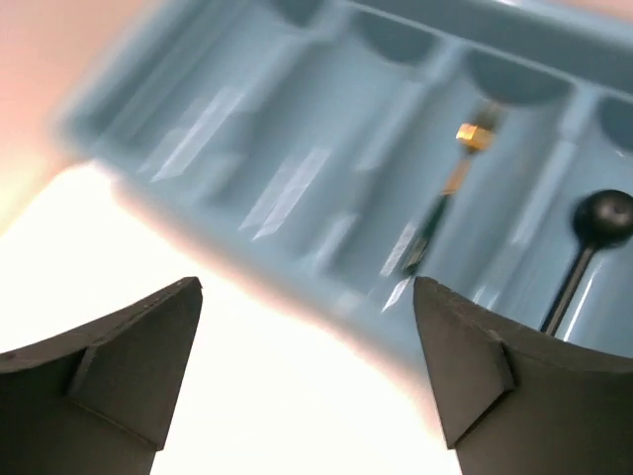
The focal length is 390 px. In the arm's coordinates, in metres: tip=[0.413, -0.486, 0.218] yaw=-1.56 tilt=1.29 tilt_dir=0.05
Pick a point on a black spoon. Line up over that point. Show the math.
Black spoon: pixel (598, 223)
Going straight down, the gripper lands at: (342, 349)
Gap right in the picture ≈ 0.211 m
Gap up in the picture ≈ 0.089 m
Picture right, in the arm's axes = (cos(yaw), sin(yaw)) = (cos(-1.56), sin(-1.56)) = (0.011, -1.000)
Picture up, in the arm's axes = (-sin(yaw), cos(yaw)) = (1.000, 0.011)
Move = gap right × picture right + gap up × picture up = 0.211 × (0.011, -1.000) + 0.089 × (1.000, 0.011) = (0.091, -0.210) m
Target = tip + move = (0.413, -0.486) + (0.091, -0.210) = (0.504, -0.696) m
Distance to move = √(0.091² + (-0.210)²) = 0.229 m
Already lined up (within 0.02 m)? 0.229 ≥ 0.02, so no
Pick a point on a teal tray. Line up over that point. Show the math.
Teal tray: pixel (247, 148)
Going straight down, the gripper lands at: (342, 349)
Gap right in the picture ≈ -0.075 m
Gap up in the picture ≈ 0.168 m
Picture right, in the arm's axes = (cos(yaw), sin(yaw)) = (cos(-1.56), sin(-1.56)) = (0.011, -1.000)
Picture up, in the arm's axes = (-sin(yaw), cos(yaw)) = (1.000, 0.011)
Move = gap right × picture right + gap up × picture up = -0.075 × (0.011, -1.000) + 0.168 × (1.000, 0.011) = (0.167, 0.077) m
Target = tip + move = (0.413, -0.486) + (0.167, 0.077) = (0.580, -0.409) m
Distance to move = √(0.167² + 0.077²) = 0.184 m
Already lined up (within 0.02 m)? 0.184 ≥ 0.02, so no
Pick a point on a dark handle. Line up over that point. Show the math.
Dark handle: pixel (450, 188)
Going straight down, the gripper lands at: (342, 349)
Gap right in the picture ≈ 0.104 m
Gap up in the picture ≈ 0.138 m
Picture right, in the arm's axes = (cos(yaw), sin(yaw)) = (cos(-1.56), sin(-1.56)) = (0.011, -1.000)
Picture up, in the arm's axes = (-sin(yaw), cos(yaw)) = (1.000, 0.011)
Move = gap right × picture right + gap up × picture up = 0.104 × (0.011, -1.000) + 0.138 × (1.000, 0.011) = (0.139, -0.102) m
Target = tip + move = (0.413, -0.486) + (0.139, -0.102) = (0.552, -0.588) m
Distance to move = √(0.139² + (-0.102)²) = 0.172 m
Already lined up (within 0.02 m)? 0.172 ≥ 0.02, so no
